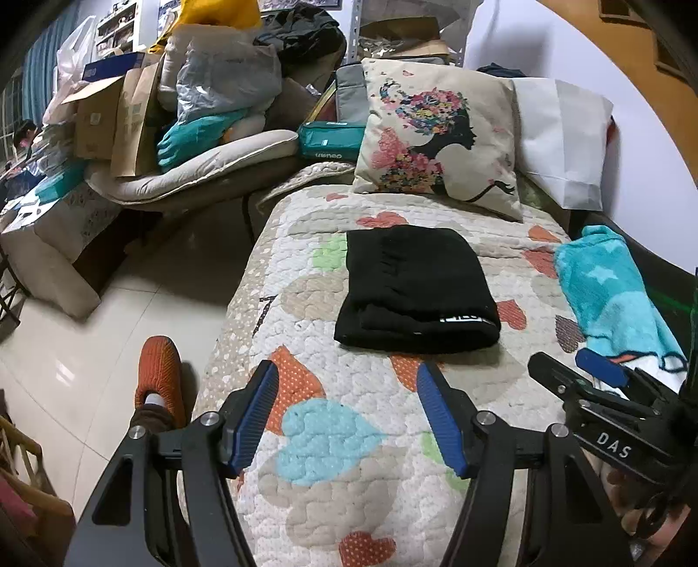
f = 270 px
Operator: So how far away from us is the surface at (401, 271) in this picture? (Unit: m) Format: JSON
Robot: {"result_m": 0.297}
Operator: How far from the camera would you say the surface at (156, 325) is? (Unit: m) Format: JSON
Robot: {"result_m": 0.681}
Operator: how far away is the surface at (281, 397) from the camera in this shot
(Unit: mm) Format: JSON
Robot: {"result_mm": 242}
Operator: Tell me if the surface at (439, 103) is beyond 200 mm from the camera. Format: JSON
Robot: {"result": true}
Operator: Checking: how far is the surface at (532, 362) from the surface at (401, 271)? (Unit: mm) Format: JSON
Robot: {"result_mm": 182}
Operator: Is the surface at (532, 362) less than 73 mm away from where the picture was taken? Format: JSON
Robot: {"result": false}
